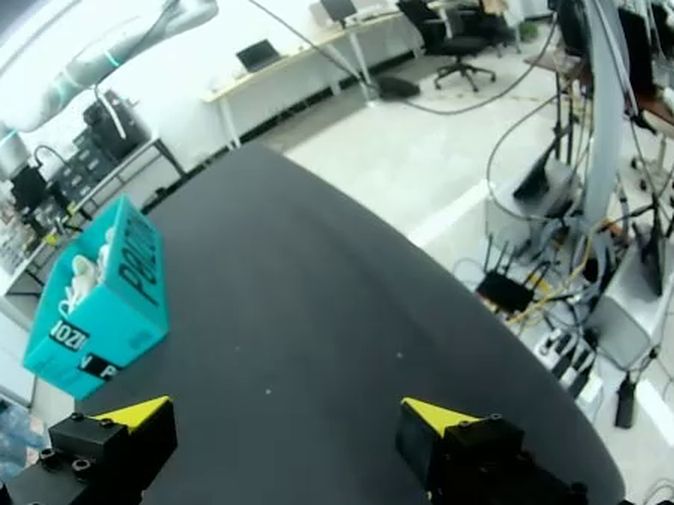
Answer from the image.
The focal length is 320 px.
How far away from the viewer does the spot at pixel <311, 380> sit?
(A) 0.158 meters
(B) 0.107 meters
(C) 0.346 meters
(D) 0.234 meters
(C) 0.346 meters
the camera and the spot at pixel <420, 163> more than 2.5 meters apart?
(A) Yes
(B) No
(B) No
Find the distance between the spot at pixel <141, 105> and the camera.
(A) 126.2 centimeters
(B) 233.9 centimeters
(B) 233.9 centimeters
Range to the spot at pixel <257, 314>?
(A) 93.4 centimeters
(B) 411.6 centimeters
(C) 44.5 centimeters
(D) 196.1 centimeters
(C) 44.5 centimeters
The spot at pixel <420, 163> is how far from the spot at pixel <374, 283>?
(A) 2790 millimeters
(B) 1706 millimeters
(B) 1706 millimeters
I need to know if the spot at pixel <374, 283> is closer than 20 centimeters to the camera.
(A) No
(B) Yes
(A) No
